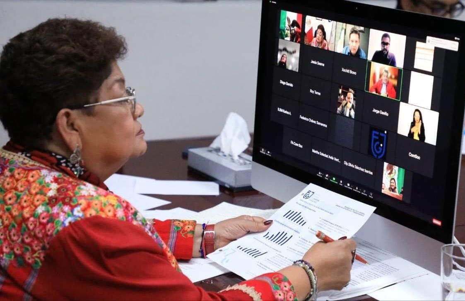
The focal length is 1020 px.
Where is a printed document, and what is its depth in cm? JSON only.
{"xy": [294, 231], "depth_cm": 187.4}
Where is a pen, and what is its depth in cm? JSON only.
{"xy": [330, 240], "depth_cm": 177.6}
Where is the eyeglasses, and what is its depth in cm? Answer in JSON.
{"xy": [120, 100], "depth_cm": 165.1}
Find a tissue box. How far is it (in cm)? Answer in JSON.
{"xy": [222, 167], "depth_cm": 226.1}
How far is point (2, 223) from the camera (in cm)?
157.5
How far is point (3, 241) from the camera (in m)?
1.570
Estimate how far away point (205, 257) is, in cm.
188.4
